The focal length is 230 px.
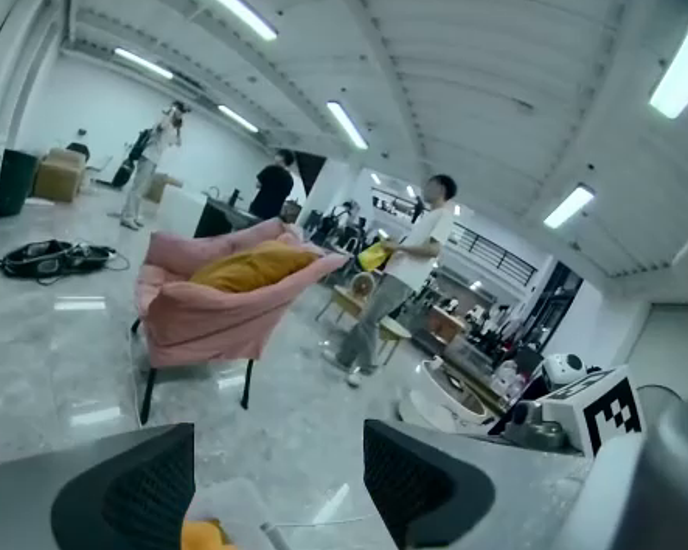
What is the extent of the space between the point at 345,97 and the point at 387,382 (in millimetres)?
3893

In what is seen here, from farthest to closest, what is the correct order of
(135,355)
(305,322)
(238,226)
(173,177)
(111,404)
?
(173,177), (305,322), (238,226), (135,355), (111,404)

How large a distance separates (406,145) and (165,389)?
4.529m

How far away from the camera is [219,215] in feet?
7.250

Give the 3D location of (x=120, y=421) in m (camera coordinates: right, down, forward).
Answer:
(-0.799, 0.533, 0.509)

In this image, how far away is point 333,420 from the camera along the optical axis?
126.1cm

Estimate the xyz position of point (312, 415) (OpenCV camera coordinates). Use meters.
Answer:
(-0.150, 0.804, 1.201)

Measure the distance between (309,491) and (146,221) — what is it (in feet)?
12.794

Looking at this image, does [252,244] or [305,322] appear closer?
[252,244]

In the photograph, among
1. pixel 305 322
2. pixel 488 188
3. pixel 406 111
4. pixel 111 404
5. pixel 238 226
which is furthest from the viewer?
pixel 488 188

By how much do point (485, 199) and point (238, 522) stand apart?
517.4 centimetres

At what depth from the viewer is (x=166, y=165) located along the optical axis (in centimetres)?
419.9

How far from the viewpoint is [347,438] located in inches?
46.21

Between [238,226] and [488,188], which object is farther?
[488,188]

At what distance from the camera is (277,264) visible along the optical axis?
88.2 centimetres

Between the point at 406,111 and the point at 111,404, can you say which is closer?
the point at 111,404

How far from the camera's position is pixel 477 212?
4.344 meters

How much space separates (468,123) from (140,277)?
3586mm

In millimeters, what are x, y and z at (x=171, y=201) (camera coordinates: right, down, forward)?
(-2807, -1353, 3249)

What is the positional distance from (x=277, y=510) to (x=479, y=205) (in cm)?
502.6

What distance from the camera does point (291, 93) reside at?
343.8 cm

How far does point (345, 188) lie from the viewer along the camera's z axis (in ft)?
17.061

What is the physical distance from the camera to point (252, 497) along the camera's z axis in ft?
1.916
